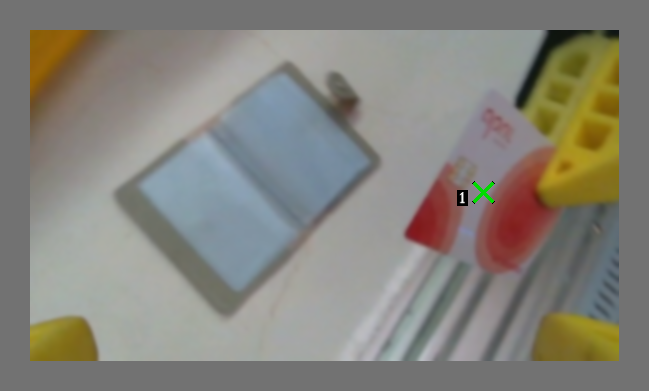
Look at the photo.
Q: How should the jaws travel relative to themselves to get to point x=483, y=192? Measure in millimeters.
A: 59 millimeters right; 1 millimeter up; 65 millimeters forward
